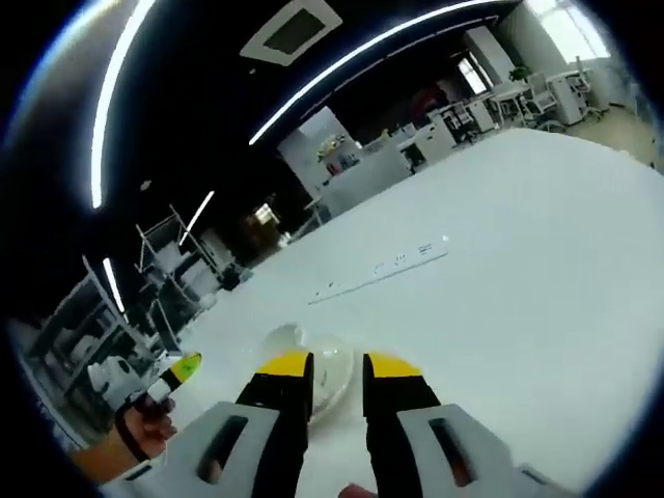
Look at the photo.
depth of the surface at column 273, row 283: 74.7 cm
depth of the surface at column 383, row 129: 454.0 cm
depth of the surface at column 509, row 204: 27.0 cm
